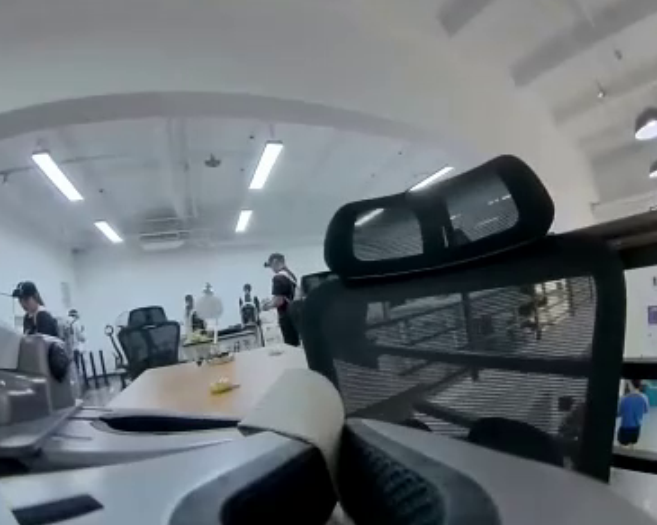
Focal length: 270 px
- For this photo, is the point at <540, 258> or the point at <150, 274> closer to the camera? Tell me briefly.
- The point at <540, 258>, I think.
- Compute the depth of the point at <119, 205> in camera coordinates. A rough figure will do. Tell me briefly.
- Somewhere near 444cm.
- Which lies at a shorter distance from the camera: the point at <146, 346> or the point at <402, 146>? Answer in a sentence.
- It looks like the point at <146, 346> is nearer.
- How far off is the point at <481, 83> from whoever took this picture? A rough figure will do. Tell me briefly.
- Approximately 262cm.
